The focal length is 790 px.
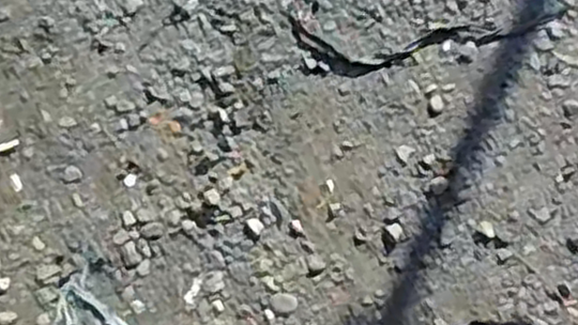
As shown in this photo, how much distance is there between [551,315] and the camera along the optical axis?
4.665 feet

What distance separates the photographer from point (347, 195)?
58.66 inches

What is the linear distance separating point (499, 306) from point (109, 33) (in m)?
0.913

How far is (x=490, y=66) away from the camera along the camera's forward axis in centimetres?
154.6

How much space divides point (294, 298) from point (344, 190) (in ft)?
0.725

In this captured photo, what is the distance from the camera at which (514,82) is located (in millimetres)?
1538

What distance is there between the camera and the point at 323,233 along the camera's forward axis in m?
1.470

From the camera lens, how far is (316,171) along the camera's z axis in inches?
59.09

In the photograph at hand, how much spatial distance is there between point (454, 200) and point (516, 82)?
0.899 feet

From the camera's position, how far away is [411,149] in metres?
1.512

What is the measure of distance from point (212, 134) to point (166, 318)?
35.1cm

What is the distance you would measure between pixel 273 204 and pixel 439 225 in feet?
1.026

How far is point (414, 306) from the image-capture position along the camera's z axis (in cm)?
143.4

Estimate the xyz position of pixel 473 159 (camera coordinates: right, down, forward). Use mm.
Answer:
(356, -5, 1505)

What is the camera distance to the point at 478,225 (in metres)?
1.466

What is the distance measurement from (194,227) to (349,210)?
288 millimetres

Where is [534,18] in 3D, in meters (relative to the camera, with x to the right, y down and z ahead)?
(0.495, -0.291, 1.567)

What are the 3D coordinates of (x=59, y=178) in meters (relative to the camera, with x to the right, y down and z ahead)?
(-0.425, 0.029, 1.520)
